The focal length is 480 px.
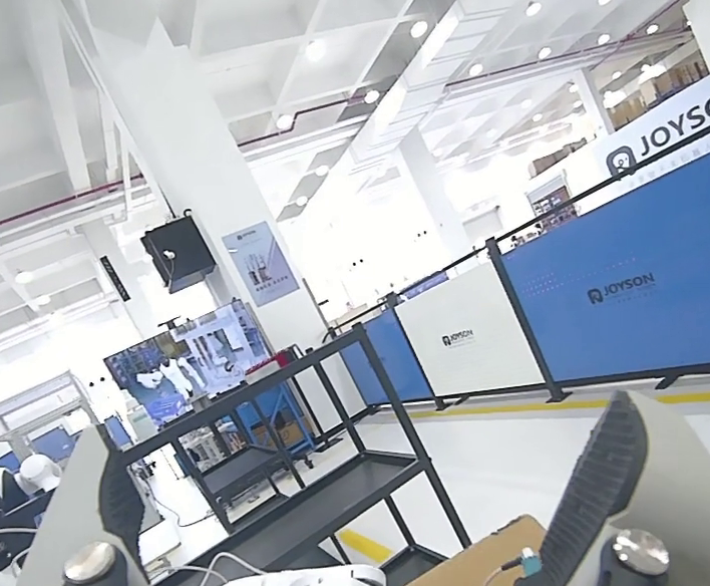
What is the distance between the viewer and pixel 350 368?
4.320 meters

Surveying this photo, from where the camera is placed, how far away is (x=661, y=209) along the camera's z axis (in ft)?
7.049

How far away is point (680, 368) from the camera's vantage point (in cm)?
231.6

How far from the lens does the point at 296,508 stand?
1.180 meters

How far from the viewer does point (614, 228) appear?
235.0cm

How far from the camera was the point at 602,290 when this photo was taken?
2.509 metres

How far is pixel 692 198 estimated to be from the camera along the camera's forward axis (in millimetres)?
2030

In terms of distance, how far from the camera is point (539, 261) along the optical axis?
2758 millimetres

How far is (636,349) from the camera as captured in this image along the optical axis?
2.466 meters
